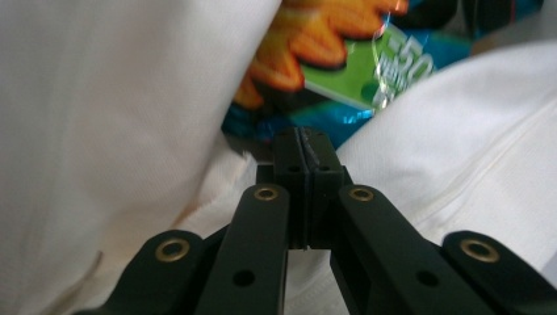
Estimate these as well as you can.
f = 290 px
Checking: how far is the point at <354, 248> from my camera right now?

6.5 cm

whats closer to the camera the point at <360, 293> or the point at <367, 150>

the point at <360, 293>

Where along the depth axis is the point at <407, 288>, counting from the camera?

4.8 cm

Tell me how far into the scene the point at <334, 214> sits, measured from the camera.

8.2 cm

Which one is more in the foreground, the point at <386, 162> or the point at <340, 221>?

the point at <340, 221>

how far between the point at <386, 162> and the point at <407, 288>

9.3 cm

